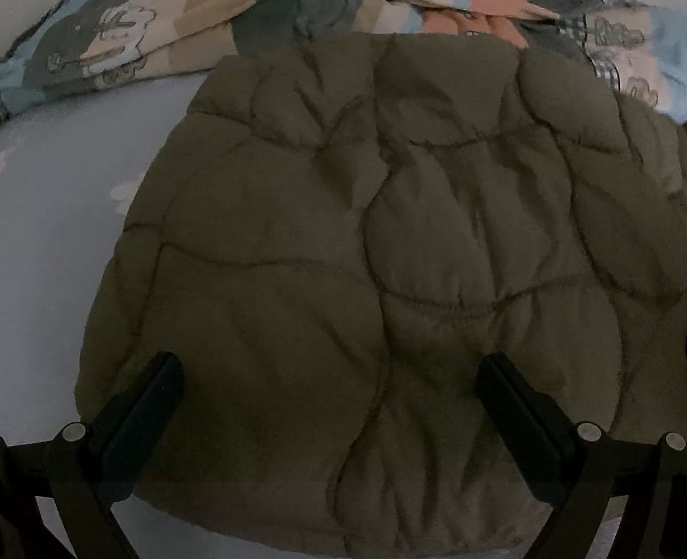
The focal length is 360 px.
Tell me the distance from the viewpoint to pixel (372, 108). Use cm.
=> 19.0 cm
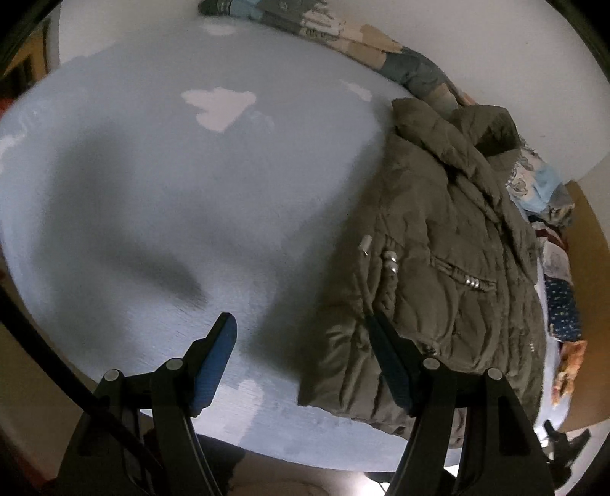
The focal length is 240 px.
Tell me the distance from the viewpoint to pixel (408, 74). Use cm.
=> 52.6 cm
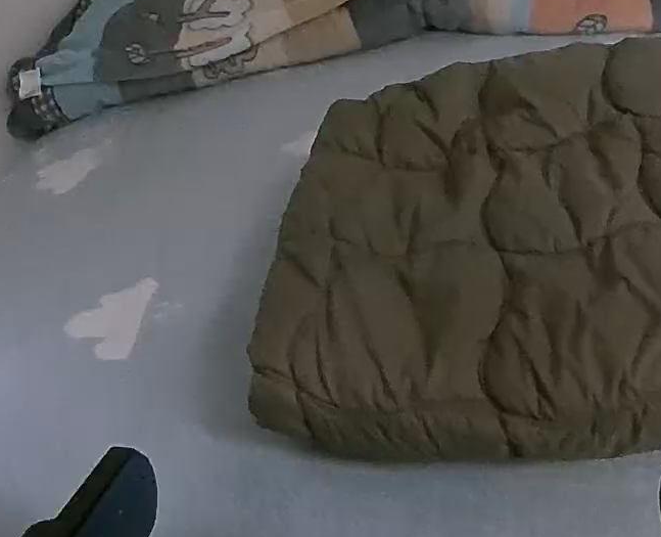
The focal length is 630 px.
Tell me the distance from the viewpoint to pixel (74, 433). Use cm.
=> 43.4 cm
